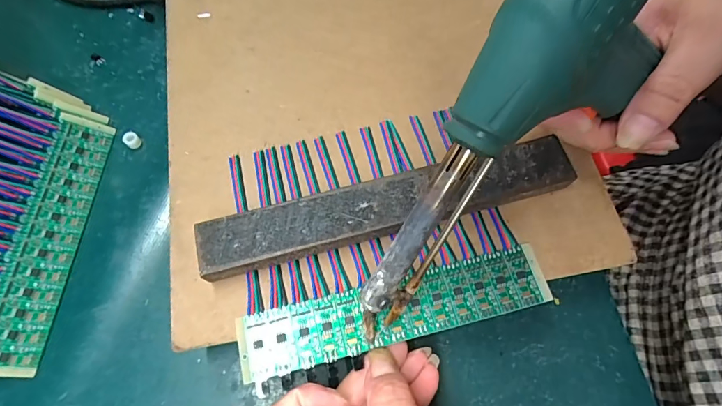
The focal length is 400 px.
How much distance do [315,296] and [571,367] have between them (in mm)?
157

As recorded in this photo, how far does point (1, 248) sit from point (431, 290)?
250mm

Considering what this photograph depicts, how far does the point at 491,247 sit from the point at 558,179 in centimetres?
5.3

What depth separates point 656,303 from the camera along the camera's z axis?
0.258 metres

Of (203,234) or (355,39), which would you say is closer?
(203,234)

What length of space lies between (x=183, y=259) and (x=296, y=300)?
6.8cm

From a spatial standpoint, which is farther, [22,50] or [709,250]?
[22,50]

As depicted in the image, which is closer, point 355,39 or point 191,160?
point 191,160

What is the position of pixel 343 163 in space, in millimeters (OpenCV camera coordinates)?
(-11, -24, 245)

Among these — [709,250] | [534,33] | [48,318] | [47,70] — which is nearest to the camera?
[534,33]

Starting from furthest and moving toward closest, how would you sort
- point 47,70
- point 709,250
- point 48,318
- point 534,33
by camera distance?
point 47,70, point 48,318, point 709,250, point 534,33

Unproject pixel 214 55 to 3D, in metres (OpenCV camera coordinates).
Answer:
(-0.100, -0.101, 0.275)

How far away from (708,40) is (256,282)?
23.5cm

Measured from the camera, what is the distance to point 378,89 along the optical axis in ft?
0.876

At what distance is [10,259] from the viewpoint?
9.36 inches

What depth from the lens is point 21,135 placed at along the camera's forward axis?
256 millimetres

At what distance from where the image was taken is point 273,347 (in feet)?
0.674

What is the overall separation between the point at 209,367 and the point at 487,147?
0.197m

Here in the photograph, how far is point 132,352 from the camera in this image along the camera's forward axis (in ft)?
0.776

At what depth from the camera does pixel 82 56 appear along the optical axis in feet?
1.027

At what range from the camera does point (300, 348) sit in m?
0.205

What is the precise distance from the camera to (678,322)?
22.6cm

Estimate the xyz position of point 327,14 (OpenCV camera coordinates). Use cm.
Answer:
(-2.4, -13.5, 28.8)
